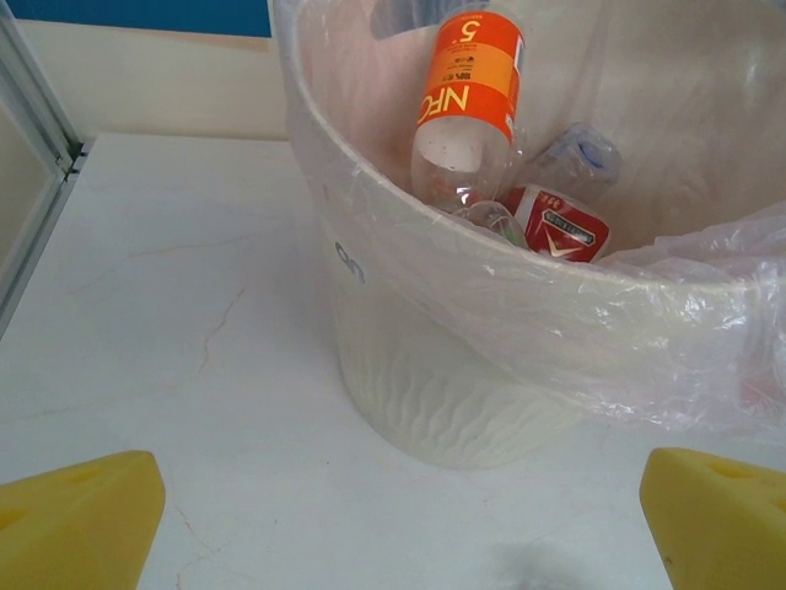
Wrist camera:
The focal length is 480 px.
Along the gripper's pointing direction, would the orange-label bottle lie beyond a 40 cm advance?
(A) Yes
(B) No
(B) No

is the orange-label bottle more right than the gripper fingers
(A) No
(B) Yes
(B) Yes

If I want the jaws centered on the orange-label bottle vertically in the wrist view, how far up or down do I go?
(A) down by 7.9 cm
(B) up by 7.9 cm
(B) up by 7.9 cm

